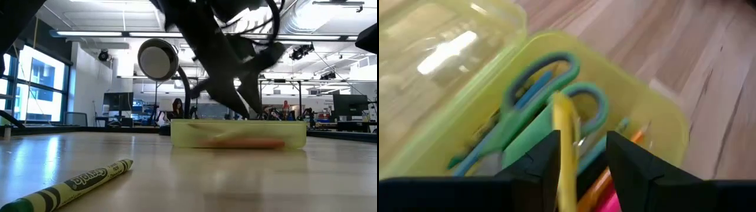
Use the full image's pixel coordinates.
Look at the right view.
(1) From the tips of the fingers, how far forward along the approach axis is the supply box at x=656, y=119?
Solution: about 6.4 cm
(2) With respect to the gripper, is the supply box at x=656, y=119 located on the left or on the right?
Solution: right
